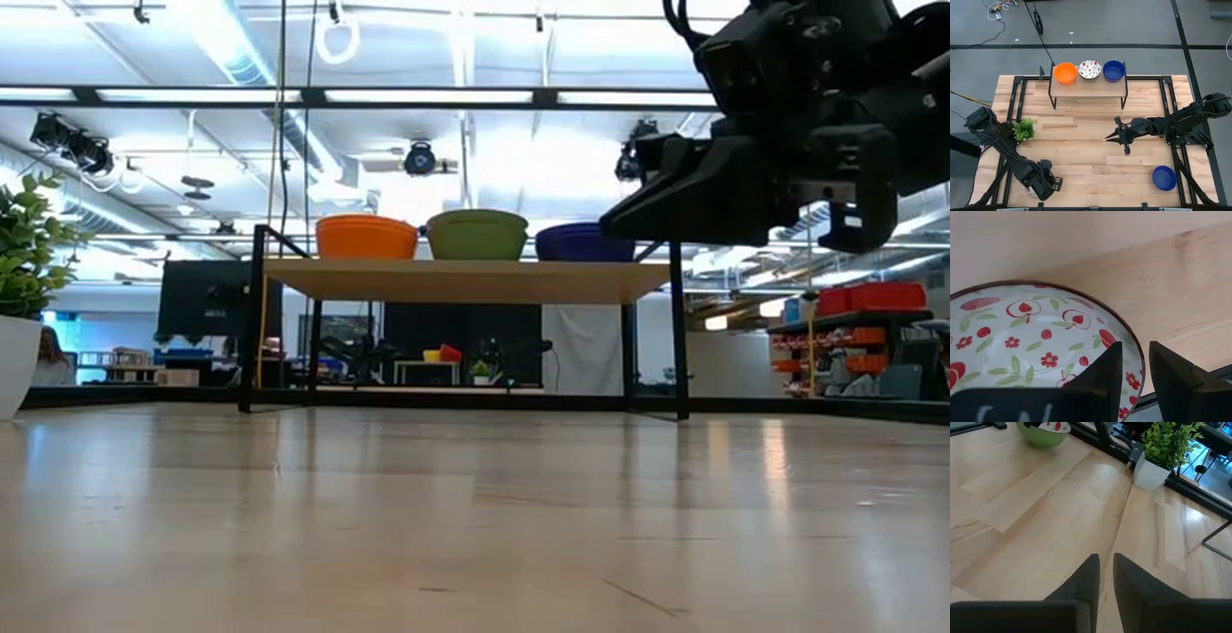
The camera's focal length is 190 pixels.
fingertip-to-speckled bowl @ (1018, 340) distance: 76 mm
